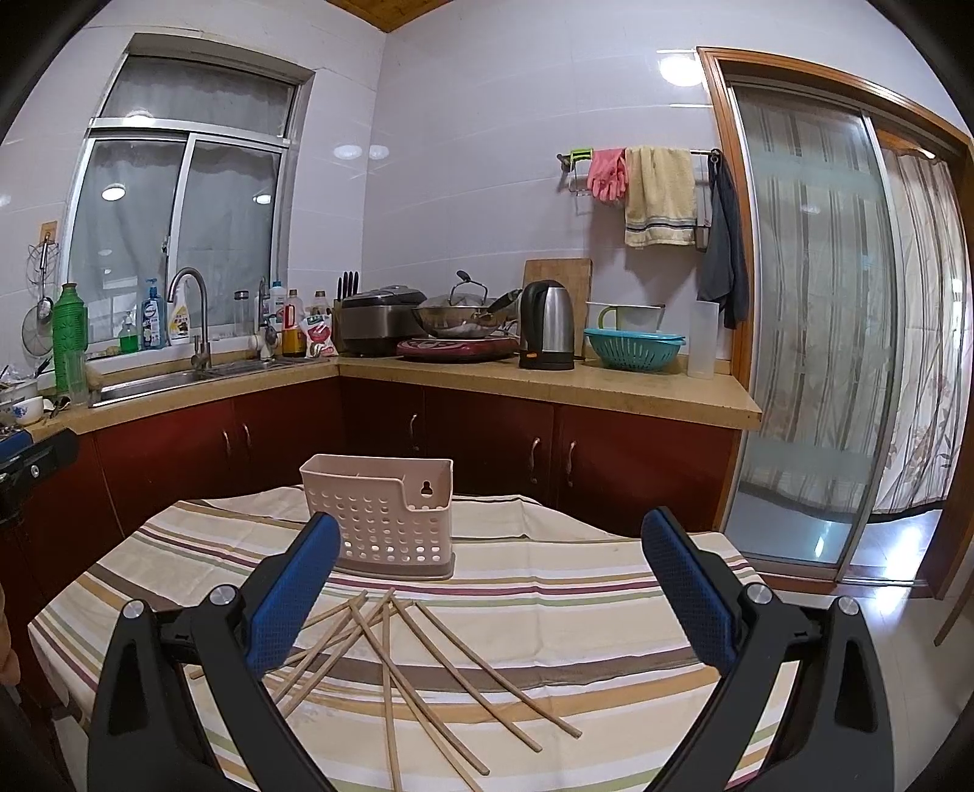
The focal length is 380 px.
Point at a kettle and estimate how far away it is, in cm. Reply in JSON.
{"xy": [546, 320], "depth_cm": 89.7}
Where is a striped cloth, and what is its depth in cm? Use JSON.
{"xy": [559, 603], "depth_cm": 39.4}
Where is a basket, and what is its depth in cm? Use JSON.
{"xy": [390, 507], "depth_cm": 40.6}
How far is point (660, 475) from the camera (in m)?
0.672
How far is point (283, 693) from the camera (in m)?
0.234
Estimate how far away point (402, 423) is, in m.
1.004
